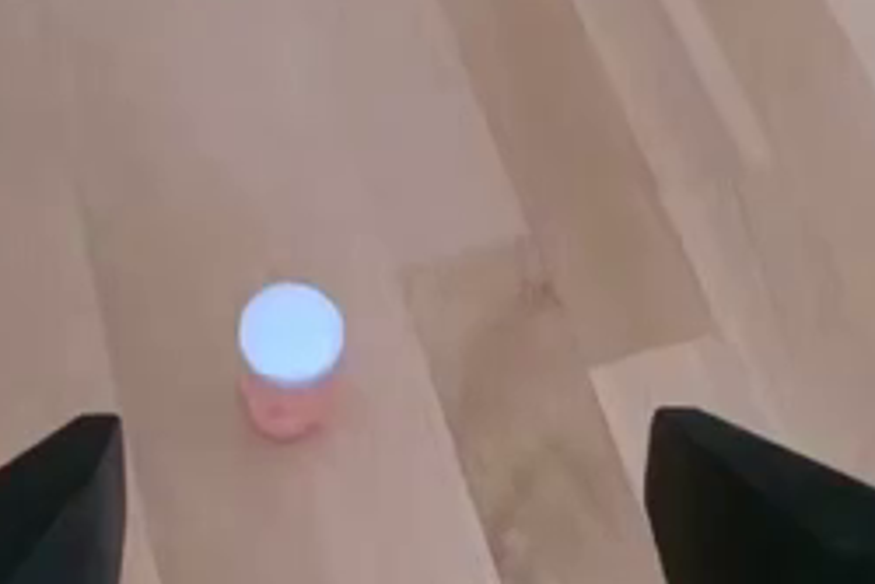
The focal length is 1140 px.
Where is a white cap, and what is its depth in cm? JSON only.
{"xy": [295, 323], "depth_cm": 28.5}
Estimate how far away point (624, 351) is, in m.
0.35
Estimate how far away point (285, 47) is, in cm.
39.5
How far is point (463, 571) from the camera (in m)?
0.32
